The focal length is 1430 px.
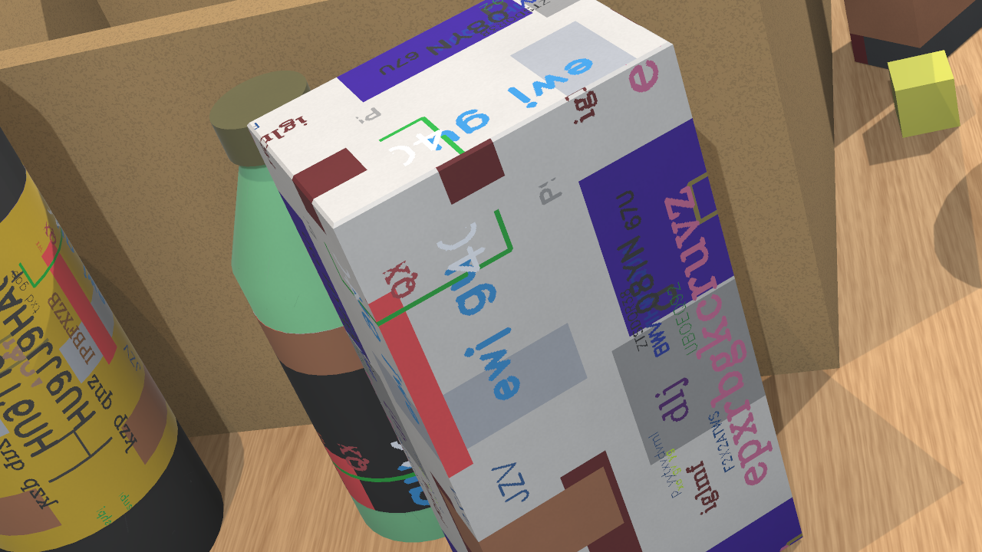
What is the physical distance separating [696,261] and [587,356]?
0.037 m

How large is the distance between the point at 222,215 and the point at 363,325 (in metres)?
0.146

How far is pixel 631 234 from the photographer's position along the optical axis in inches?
13.85

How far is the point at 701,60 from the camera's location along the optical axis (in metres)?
0.418

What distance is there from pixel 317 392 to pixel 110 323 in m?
0.080

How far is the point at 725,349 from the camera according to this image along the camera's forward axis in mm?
383

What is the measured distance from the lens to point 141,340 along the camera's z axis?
534 millimetres

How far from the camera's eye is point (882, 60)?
615 millimetres

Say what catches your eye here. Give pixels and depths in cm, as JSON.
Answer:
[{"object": "block", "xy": [924, 93], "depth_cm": 56.2}]

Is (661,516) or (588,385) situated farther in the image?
(661,516)

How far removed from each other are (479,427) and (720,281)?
7.3 centimetres

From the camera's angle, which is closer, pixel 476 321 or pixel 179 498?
pixel 476 321

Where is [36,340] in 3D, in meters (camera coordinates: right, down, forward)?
(-0.139, 0.020, 0.438)

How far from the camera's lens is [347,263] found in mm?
322

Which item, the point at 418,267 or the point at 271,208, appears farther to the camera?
the point at 271,208

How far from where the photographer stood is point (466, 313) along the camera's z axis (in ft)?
1.117

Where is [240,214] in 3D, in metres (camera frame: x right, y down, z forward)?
(-0.074, -0.018, 0.423)

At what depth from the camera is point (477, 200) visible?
328mm
